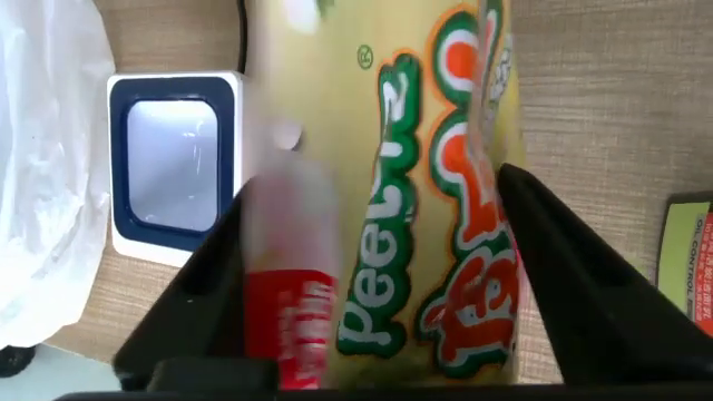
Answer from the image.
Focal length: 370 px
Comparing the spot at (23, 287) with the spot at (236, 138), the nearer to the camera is the spot at (236, 138).
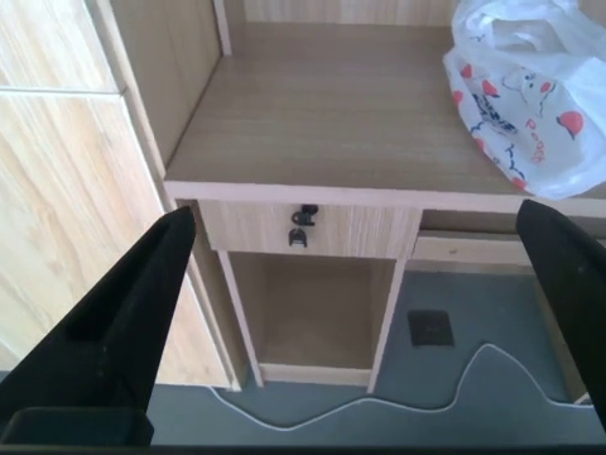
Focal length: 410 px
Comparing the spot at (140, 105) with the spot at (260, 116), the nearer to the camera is the spot at (140, 105).
